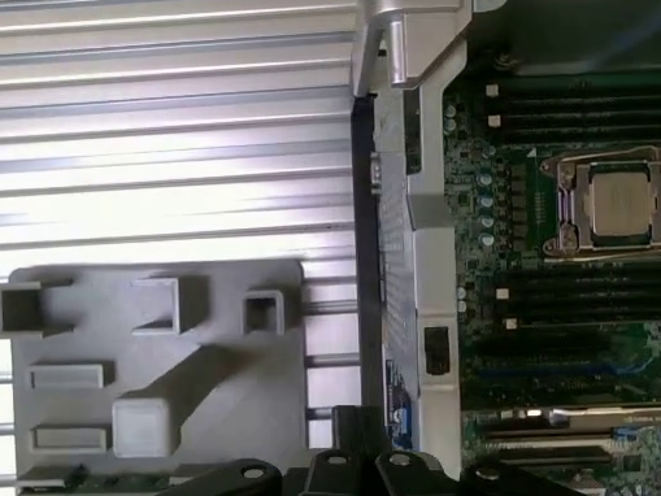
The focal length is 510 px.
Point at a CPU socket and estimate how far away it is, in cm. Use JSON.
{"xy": [618, 195], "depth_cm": 34.5}
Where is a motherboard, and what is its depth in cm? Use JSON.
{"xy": [592, 185], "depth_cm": 34.6}
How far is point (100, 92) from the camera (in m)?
0.38
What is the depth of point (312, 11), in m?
0.38
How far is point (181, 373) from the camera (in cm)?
29.3
